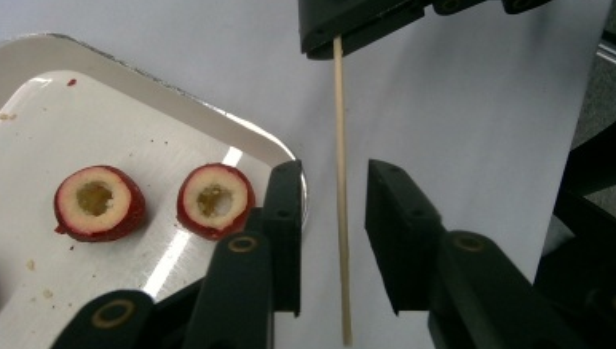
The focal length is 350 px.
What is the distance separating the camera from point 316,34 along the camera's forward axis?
108 millimetres

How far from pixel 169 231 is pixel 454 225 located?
0.130 meters

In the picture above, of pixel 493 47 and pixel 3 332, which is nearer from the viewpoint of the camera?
pixel 3 332

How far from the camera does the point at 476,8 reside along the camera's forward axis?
199 mm

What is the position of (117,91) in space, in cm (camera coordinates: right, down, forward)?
(-8.9, -3.9, 15.7)

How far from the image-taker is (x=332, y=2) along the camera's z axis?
0.104m

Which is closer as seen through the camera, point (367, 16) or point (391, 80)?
point (367, 16)

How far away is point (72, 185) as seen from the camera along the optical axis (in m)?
0.126

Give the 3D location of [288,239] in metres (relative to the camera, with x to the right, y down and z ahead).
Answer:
(-0.004, 0.014, 0.074)

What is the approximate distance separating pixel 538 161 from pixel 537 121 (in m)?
0.022

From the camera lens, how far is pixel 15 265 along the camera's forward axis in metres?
0.135

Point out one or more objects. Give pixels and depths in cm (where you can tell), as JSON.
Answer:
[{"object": "skewer", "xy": [340, 217]}, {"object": "tray", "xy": [7, 64], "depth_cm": 14.3}]

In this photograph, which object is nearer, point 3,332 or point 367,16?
point 367,16

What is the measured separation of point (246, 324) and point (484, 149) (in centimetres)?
16.5

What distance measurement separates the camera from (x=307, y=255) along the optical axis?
0.155 metres

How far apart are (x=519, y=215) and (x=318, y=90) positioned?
0.117m

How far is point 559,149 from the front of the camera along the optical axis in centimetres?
18.5

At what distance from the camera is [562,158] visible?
18.4cm
